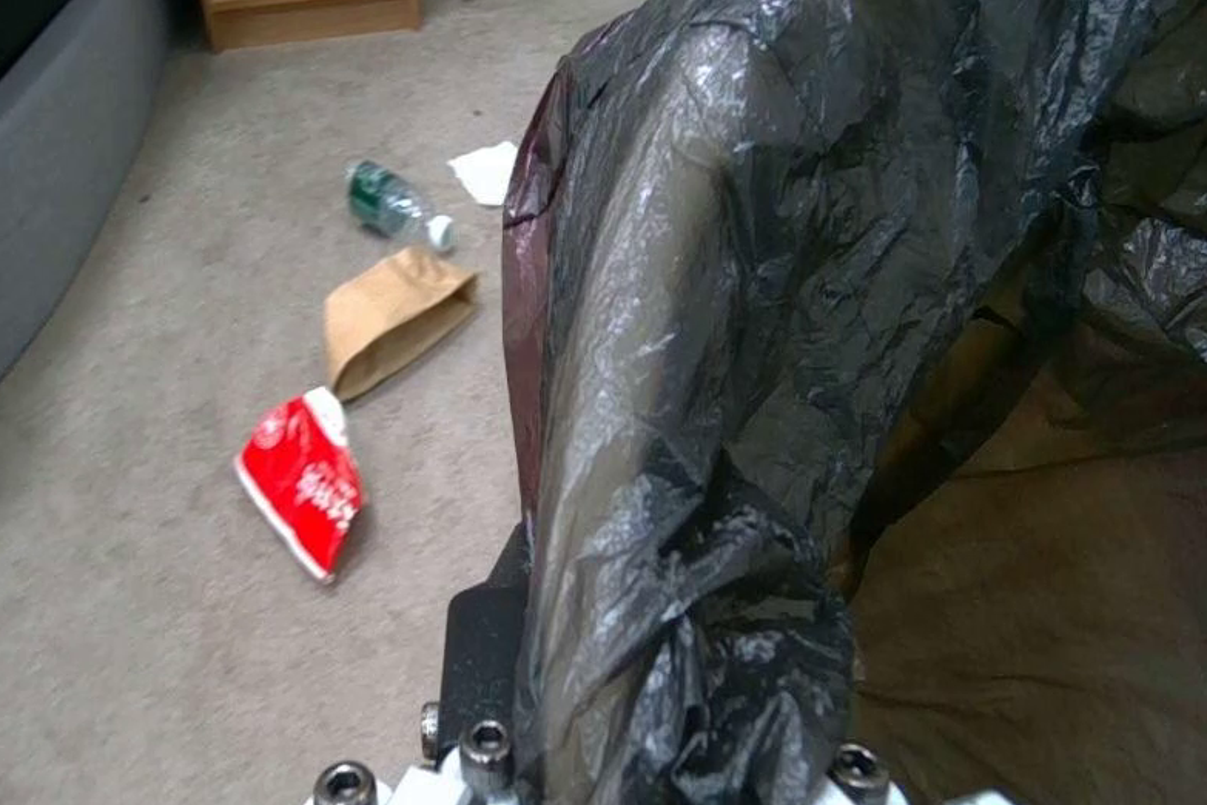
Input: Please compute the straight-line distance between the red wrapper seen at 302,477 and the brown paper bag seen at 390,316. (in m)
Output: 0.170m
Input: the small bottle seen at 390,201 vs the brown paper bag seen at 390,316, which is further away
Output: the small bottle
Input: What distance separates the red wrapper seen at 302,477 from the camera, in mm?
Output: 669mm
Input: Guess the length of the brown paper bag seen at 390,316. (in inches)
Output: 6.9in
